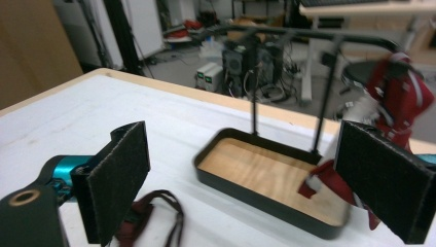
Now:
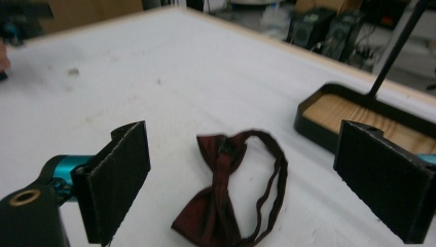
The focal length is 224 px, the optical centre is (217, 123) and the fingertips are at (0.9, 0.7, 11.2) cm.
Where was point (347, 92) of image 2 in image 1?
[238, 133]
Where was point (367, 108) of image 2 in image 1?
[255, 145]
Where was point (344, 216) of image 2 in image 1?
out of view
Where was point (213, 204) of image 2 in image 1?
out of view
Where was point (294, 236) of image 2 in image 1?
out of view
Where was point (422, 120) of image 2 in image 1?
[293, 149]
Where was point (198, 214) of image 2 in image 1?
out of view
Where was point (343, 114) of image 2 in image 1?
[235, 156]
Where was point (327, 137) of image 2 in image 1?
[221, 182]
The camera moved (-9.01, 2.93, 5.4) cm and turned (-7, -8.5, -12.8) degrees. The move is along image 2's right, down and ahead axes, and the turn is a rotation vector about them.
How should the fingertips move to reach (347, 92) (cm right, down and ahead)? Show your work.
Same point in image 1: (238, 133)
Lens distortion: small
Without the rotation = (238, 133) rotated by (7, 8.5, 12.8) degrees = (272, 114)
Parallax in x = 272 - 347 = -75 px
Pixels from centre = 272 - 217 = 55 px
Depth = (focal length × move right - pixels from centre × move ahead) / parallax = (224 × (-9.01) - 55 × 5.4) / (-75) = (-2018.24 - 297) / (-75) = -2315.24 / (-75) = 30.9 cm
Right of the camera = (x - centre x) × depth / focal length = (347 - 217) × 30.9 / 224 = 17.9 cm
Down from the camera = (y - centre y) × depth / focal length = (92 - 123) × 30.9 / 224 = -4.3 cm
Offset = (right, down, depth) - fingertips = (17.9, -4.3, 30.9) - (0.9, 0.7, 11.2) = (17.0, -5.0, 19.7) cm
Between the fingers? no
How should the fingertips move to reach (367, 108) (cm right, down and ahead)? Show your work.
Same point in image 1: (255, 145)
Lens distortion: small
Without the rotation = (255, 145) rotated by (7, 8.5, 12.8) degrees = (287, 130)
Parallax in x = 287 - 367 = -80 px
Pixels from centre = 287 - 217 = 70 px
Depth = (focal length × move right - pixels from centre × move ahead) / parallax = (224 × (-9.01) - 70 × 5.4) / (-80) = (-2018.24 - 378) / (-80) = -2396.24 / (-80) = 30.0 cm
Right of the camera ≈ 20.3 cm
Down from the camera ≈ -2.0 cm
Offset = (right, down, depth) - fingertips = (20.3, -2.0, 30.0) - (0.9, 0.7, 11.2) = (19.4, -2.7, 18.8) cm
Between the fingers? no
